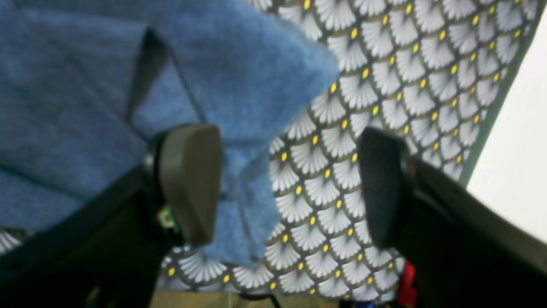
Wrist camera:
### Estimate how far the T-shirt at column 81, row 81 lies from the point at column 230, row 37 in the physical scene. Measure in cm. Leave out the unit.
7.0

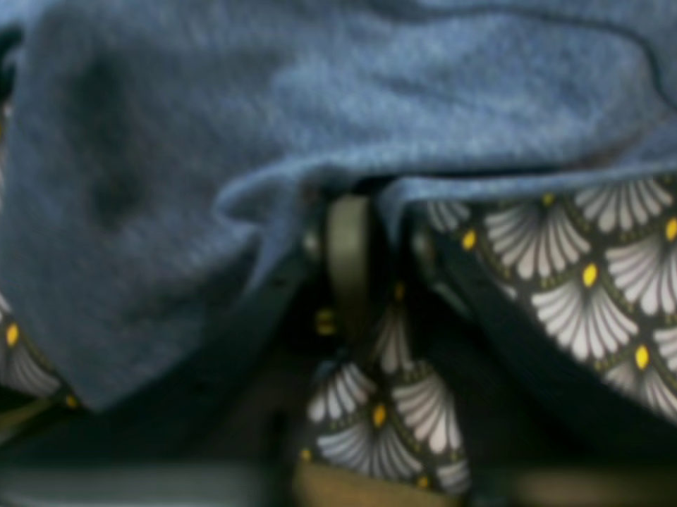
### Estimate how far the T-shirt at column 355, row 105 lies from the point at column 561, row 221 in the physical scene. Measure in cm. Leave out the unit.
6.8

